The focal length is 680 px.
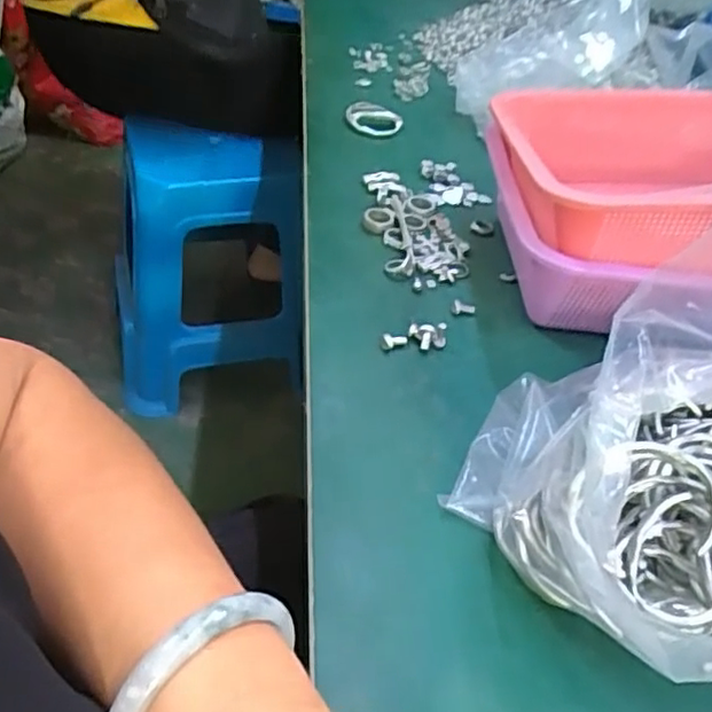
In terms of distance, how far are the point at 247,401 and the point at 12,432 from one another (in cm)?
105.7

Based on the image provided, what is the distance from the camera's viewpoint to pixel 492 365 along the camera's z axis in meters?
0.470

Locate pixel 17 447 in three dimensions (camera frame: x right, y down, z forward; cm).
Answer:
(-12.8, 3.5, 25.6)

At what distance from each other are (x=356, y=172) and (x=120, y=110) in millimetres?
674

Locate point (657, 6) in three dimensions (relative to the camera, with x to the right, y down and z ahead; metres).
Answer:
(0.459, -0.533, 1.021)

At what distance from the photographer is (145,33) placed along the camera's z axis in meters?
0.961

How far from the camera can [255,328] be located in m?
1.250

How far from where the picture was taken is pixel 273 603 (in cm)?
22.5

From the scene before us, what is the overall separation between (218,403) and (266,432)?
0.111 metres

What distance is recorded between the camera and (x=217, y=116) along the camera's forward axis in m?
1.101

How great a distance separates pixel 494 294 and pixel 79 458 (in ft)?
1.178

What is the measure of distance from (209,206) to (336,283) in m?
0.657

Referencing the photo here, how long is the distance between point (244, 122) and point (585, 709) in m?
1.000

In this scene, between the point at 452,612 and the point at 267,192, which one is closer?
the point at 452,612

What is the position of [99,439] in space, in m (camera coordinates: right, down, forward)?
(-0.105, 0.034, 0.277)

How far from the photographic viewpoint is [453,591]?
13.85 inches

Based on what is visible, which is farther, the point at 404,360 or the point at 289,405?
the point at 289,405

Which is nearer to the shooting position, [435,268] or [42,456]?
[42,456]

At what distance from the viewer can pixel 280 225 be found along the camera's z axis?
1134mm

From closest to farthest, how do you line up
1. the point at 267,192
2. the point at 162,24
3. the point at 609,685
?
the point at 609,685 → the point at 162,24 → the point at 267,192

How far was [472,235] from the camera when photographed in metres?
0.588

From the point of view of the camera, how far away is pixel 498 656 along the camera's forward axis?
331 mm

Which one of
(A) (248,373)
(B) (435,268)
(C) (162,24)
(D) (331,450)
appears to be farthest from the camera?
(A) (248,373)
